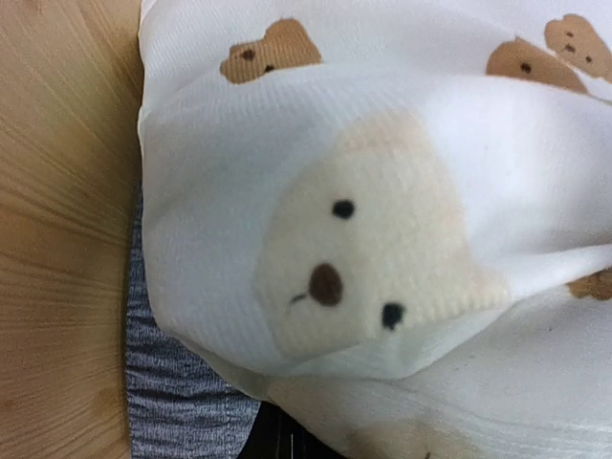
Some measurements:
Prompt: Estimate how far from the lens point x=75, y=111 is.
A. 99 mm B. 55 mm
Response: A. 99 mm

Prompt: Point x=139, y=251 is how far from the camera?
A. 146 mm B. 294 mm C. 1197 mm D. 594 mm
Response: A. 146 mm

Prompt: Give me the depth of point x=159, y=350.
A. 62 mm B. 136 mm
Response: B. 136 mm

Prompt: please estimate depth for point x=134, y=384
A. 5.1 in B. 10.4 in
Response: A. 5.1 in

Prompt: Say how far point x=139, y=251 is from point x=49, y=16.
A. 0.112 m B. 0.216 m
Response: A. 0.112 m

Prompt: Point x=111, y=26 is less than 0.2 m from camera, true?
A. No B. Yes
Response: B. Yes

